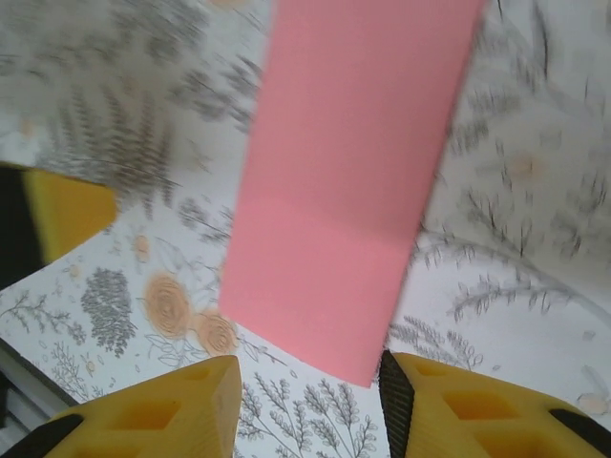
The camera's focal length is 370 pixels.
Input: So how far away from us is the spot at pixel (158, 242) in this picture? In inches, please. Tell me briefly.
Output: In this image, the depth of the spot at pixel (158, 242) is roughly 9.0 in.
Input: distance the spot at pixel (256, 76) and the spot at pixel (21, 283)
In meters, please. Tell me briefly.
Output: distance from the spot at pixel (256, 76) to the spot at pixel (21, 283) is roughly 0.280 m
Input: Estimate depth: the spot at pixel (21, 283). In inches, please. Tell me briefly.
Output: Relative to the camera, the spot at pixel (21, 283) sits at a depth of 12.3 in.
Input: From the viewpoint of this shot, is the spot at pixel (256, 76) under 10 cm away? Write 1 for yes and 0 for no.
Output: 0
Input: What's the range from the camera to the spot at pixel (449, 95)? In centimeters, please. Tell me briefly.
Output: The depth of the spot at pixel (449, 95) is 14.6 cm.
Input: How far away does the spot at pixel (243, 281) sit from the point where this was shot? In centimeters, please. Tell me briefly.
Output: The z-distance from the camera to the spot at pixel (243, 281) is 20.1 cm.
